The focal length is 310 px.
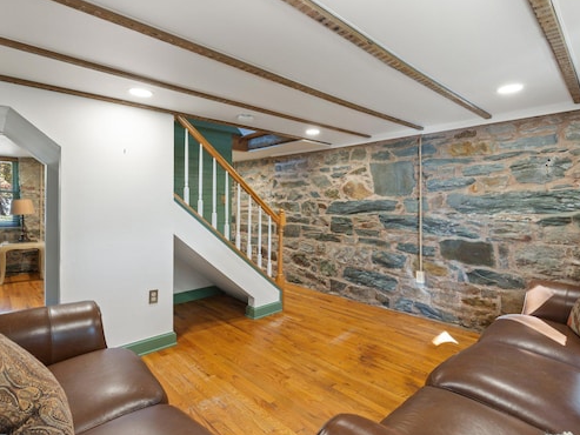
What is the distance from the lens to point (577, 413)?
42.6 inches

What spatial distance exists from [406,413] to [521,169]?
2.37 metres

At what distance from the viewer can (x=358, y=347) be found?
2.59 metres

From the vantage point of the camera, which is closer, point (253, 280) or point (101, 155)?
point (101, 155)

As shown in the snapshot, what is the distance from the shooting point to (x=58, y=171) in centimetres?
224

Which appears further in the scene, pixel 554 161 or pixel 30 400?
pixel 554 161

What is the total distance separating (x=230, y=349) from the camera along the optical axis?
2.59 metres

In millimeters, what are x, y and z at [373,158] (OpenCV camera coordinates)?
(976, -692, 3566)

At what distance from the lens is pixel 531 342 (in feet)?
5.34

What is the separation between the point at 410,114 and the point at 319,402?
7.55 feet

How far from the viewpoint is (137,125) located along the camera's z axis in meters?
2.42

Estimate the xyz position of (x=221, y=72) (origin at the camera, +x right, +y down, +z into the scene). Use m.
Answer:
(-0.39, -0.84, 1.80)

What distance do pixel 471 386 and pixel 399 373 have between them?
1.02 meters

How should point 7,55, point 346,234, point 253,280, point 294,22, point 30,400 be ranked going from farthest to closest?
1. point 346,234
2. point 253,280
3. point 7,55
4. point 294,22
5. point 30,400

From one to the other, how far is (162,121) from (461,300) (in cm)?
310

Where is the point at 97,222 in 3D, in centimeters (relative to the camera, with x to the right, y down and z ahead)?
(-138, 4, 230)

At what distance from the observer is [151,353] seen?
2.54m

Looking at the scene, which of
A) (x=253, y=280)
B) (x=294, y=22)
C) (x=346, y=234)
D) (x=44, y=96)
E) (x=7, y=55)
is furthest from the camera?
(x=346, y=234)

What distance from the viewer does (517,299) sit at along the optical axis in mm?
2593

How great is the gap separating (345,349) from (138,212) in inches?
77.9

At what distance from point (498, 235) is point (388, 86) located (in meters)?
1.71

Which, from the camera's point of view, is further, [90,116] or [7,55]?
[90,116]

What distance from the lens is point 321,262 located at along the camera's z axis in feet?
13.7
